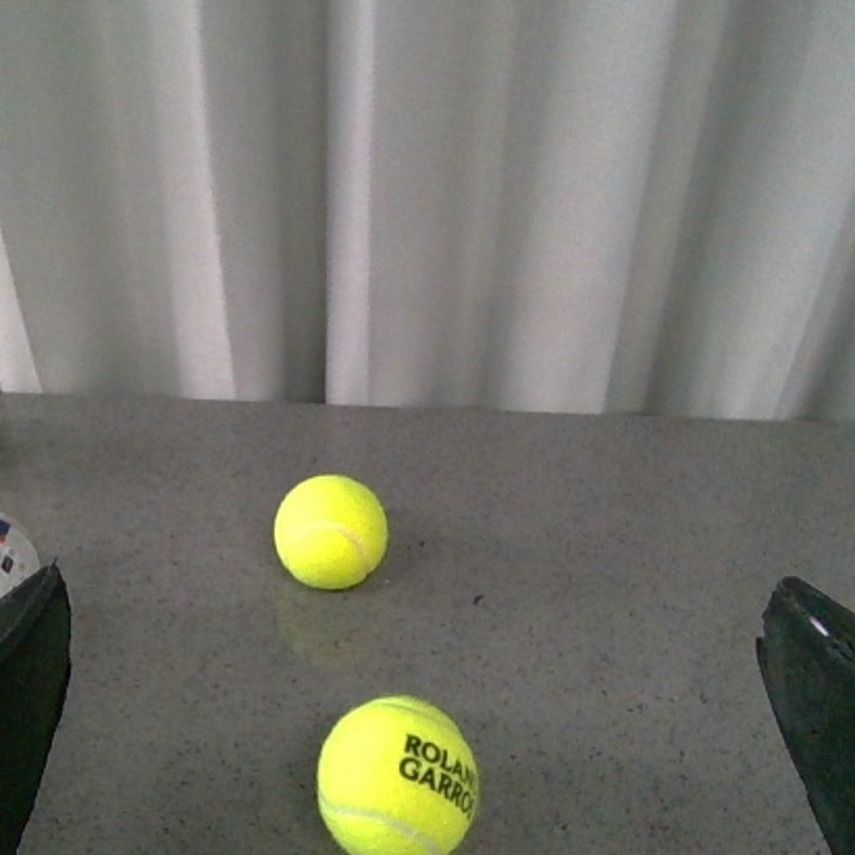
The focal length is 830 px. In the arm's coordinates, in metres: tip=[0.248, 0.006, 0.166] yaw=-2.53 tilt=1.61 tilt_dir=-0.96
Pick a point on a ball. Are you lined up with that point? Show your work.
Ball: pixel (400, 783)
Where the gripper would land if it went straight down: below the picture
Error right in the picture ≈ 0.012 m
Error up in the picture ≈ 0.138 m
Picture right, in the arm's axes = (cos(yaw), sin(yaw)) = (cos(-2.53), sin(-2.53)) = (-0.819, -0.574)
Picture up, in the arm's axes = (-sin(yaw), cos(yaw)) = (0.574, -0.819)
Move = error right × picture right + error up × picture up = 0.012 × (-0.819, -0.574) + 0.138 × (0.574, -0.819) = (0.069, -0.120) m
New position = tip + move = (0.248, 0.006) + (0.069, -0.120) = (0.317, -0.114) m
Distance to move = √(0.069² + (-0.120)²) = 0.138 m
Lined up (within 0.02 m)? 0.138 ≥ 0.02, so no
